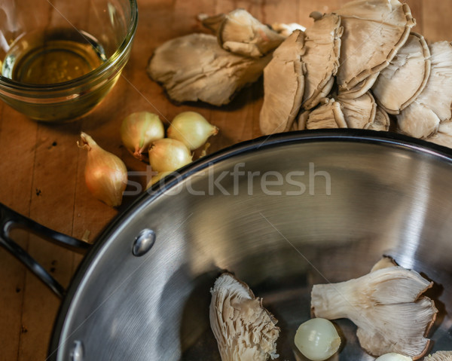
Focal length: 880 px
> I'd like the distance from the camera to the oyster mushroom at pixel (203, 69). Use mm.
560 mm.
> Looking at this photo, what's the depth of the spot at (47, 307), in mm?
514 mm.
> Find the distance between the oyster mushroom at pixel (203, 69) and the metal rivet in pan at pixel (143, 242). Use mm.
152 mm.
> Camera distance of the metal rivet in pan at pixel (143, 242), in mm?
451 mm.
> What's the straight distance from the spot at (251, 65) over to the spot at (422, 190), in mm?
146 mm.
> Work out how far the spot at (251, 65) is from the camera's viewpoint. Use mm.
558 mm.
